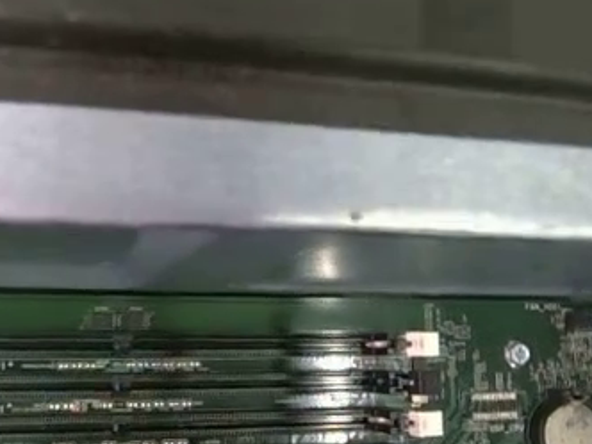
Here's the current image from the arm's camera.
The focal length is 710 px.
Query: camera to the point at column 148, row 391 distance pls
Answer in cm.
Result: About 18.0 cm
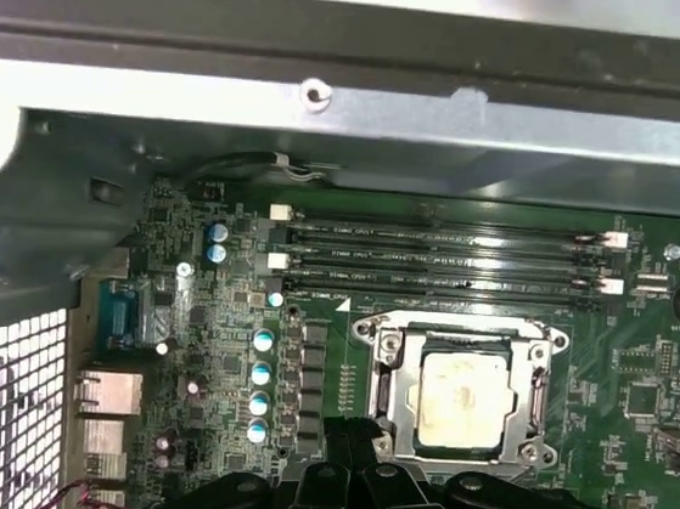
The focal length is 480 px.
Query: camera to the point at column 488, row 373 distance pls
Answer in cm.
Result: About 22.1 cm
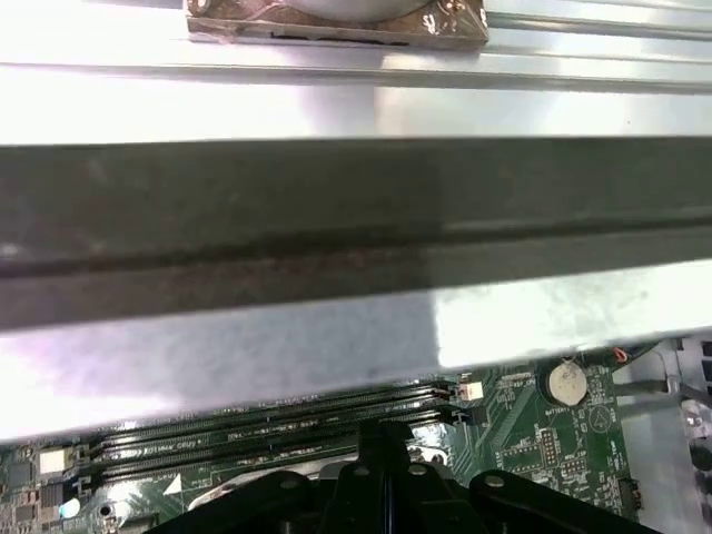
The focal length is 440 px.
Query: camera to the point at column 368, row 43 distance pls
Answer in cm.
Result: About 23.3 cm
